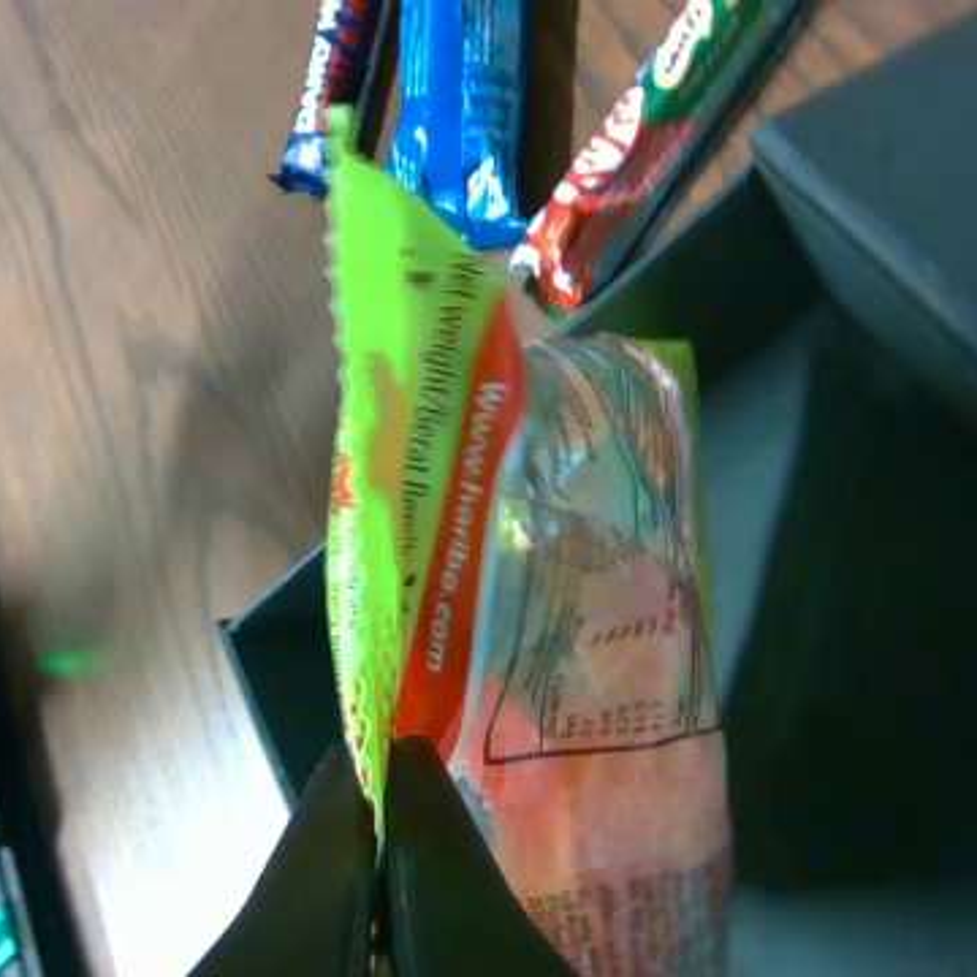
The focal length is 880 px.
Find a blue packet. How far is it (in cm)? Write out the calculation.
Position in the image: (487, 104)
Endpoints: (398, 123), (522, 125)
Size in the image = √((522 - 398)² + (125 - 123)²) = 124 px
True size ≈ 4.2 cm
Depth = focal length · true size / size in the image = 880 · 4.2 / 124 = 29.8 cm
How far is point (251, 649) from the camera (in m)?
0.25
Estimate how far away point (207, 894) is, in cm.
34.6
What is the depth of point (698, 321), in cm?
21.7
